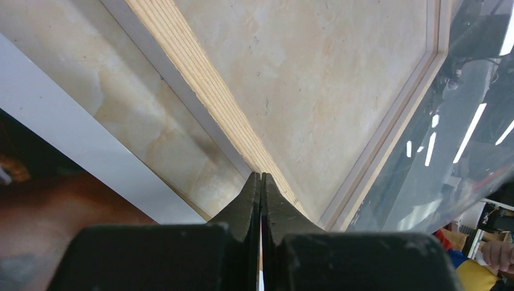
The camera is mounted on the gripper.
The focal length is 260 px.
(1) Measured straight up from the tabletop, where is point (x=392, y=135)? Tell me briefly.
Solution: It's 1.6 centimeters up.
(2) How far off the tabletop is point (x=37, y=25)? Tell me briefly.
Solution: It's 0.0 centimeters up.
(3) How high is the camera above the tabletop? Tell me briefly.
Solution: It's 11.8 centimeters up.
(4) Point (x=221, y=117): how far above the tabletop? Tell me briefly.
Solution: Its height is 1.6 centimeters.
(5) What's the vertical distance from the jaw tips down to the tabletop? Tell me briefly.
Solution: I'd estimate 2.3 centimeters.
